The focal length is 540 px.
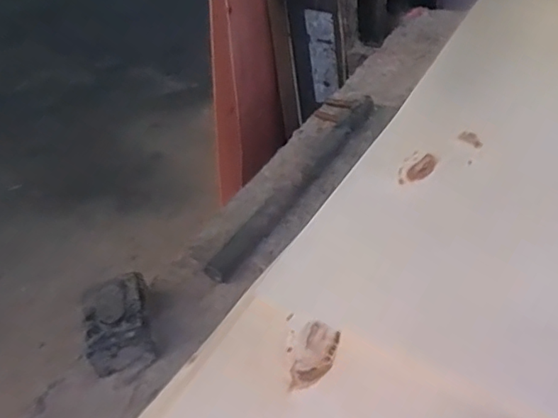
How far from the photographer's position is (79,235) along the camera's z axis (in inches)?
87.50

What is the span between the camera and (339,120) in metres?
1.03

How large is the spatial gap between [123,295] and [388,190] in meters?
0.39

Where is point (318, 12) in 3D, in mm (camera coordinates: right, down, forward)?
(94, -461, 1233)

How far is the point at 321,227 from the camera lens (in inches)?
31.08

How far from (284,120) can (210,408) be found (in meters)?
0.96

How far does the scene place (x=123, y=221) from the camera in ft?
7.16

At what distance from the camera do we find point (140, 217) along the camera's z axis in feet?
7.07

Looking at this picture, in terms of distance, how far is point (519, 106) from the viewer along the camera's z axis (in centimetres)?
98.8

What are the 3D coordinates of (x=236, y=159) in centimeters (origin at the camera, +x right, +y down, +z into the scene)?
(-10.1, -12.7, 137.5)

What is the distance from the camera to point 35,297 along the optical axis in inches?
81.52

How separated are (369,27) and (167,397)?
1018 mm

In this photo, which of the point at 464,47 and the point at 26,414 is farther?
the point at 464,47

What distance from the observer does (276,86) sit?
1.38 m

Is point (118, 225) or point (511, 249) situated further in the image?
point (118, 225)

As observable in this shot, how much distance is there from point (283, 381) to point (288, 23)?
97.5 cm

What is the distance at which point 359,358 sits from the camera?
0.62 m

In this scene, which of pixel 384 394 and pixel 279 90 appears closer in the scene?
pixel 384 394

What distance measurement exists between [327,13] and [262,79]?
0.22 m

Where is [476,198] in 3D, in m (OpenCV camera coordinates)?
(0.304, -0.015, 0.790)

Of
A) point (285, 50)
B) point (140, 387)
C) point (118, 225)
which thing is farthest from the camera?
point (118, 225)

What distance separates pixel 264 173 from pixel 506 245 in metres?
0.43

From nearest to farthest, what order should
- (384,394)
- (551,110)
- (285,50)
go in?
(384,394) → (551,110) → (285,50)
